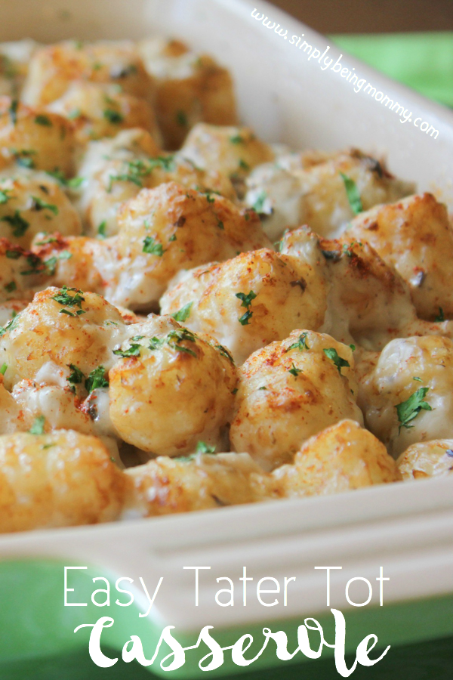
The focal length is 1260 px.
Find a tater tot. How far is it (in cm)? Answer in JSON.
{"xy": [248, 300], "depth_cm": 20.9}
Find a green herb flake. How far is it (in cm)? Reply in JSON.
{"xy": [352, 194], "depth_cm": 25.5}
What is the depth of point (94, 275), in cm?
23.2
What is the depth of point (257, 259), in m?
0.211
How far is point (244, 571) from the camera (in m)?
0.168
